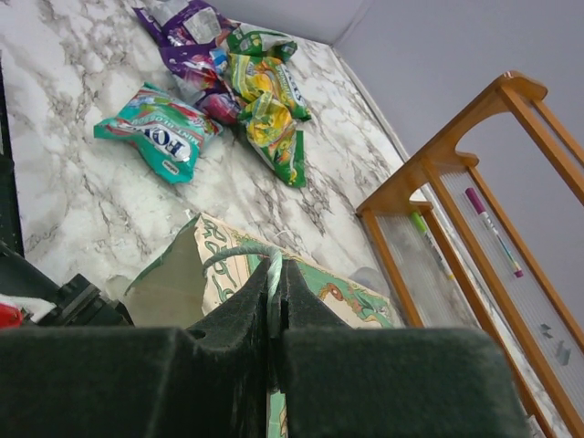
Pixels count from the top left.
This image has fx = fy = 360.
1. How much distance separates the camera from point column 121, row 161 (cm)?
45.8
2. How far from the camera would you say point column 186, row 188 is (cm)?
48.4
3. At what distance from the camera does point column 76, row 30 appear (cm)?
54.3
4. Report the depth value at point column 562, row 192. [cm]
61.5
5. quick check: point column 43, row 17 or point column 282, row 55 closer to cam?
point column 43, row 17
